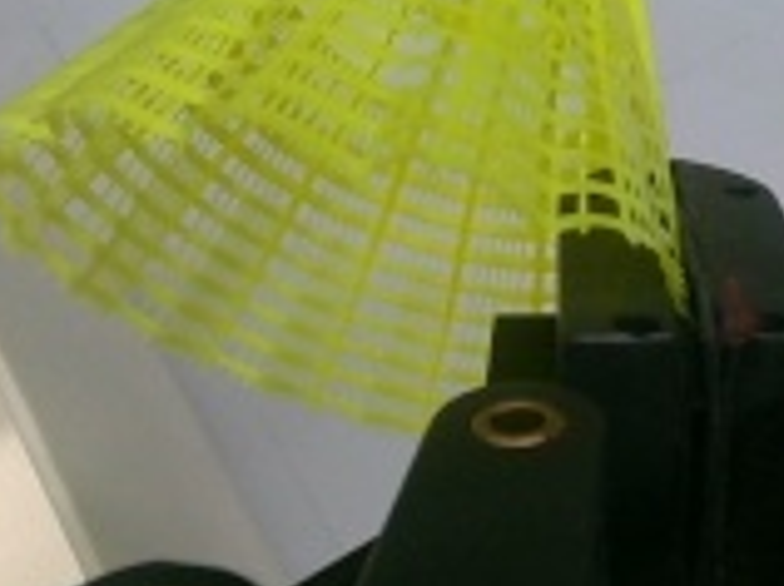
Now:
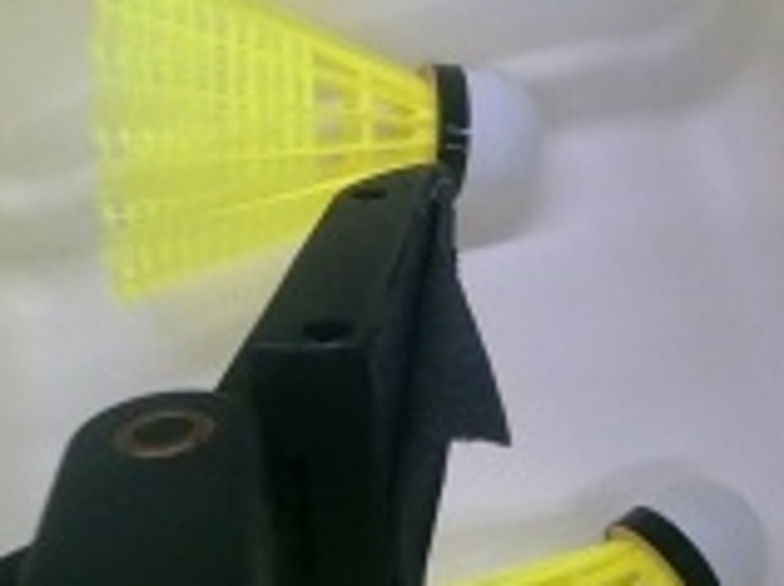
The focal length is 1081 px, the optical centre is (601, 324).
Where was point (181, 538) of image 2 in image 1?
on the gripper
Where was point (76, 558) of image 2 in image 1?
on the gripper
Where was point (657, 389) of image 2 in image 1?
out of view
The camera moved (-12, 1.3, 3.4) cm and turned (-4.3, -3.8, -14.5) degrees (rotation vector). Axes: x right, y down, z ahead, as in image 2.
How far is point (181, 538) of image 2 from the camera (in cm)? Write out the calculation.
Match in image 1: it moves with the camera, so can't triangulate
Depth ≈ 6.5 cm
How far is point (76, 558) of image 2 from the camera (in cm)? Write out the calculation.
Match in image 1: it moves with the camera, so can't triangulate
Depth ≈ 6.3 cm
